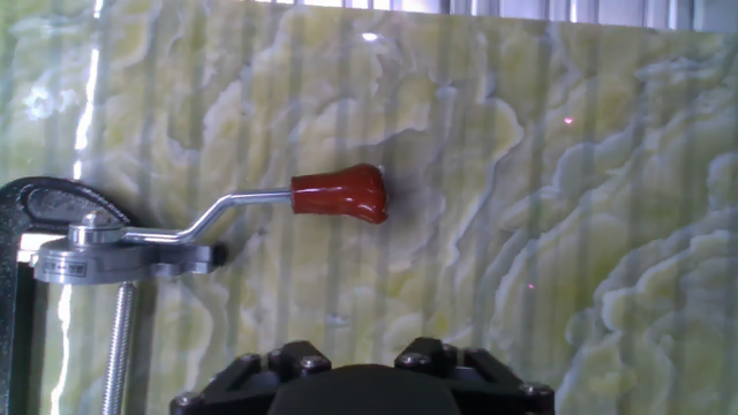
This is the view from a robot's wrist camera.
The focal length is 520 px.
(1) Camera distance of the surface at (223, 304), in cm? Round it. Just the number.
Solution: 43
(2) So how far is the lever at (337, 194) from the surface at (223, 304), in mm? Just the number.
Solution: 138
